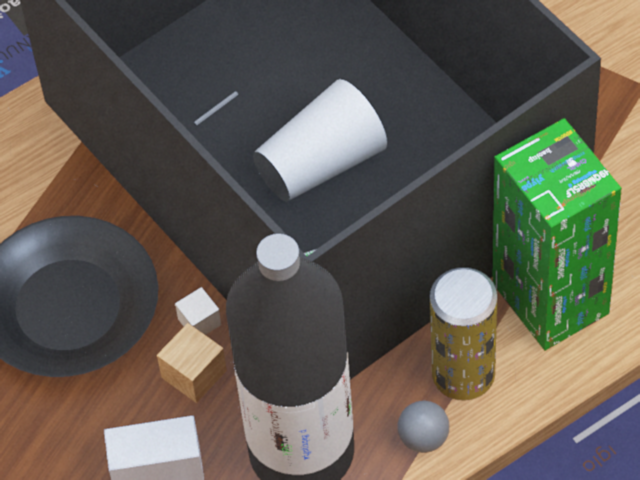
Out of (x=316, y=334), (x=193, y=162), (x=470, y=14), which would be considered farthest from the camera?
(x=470, y=14)

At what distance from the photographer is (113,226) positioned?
220.1 cm

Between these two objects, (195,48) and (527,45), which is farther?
(195,48)

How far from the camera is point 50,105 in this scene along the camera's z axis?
2290mm

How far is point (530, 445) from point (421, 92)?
35.5 centimetres

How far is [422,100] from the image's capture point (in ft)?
7.467

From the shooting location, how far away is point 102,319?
7.124ft

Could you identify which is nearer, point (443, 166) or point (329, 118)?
point (443, 166)

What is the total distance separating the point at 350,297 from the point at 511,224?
0.145 meters

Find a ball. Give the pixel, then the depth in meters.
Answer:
[423, 426], 2.062 meters

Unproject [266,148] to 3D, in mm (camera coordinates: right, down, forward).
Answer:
(-46, -78, 2184)

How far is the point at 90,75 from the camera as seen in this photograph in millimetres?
2125

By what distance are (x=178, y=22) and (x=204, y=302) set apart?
0.315 meters

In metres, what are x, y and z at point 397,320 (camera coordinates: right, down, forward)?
(0.064, 0.067, 2.114)

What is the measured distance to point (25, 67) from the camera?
326.8 cm

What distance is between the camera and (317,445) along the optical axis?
200.9 cm

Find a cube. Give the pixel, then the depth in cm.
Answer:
[198,312], 214.4 cm

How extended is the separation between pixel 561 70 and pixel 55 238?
46.4 centimetres

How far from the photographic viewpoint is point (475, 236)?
2.101 metres
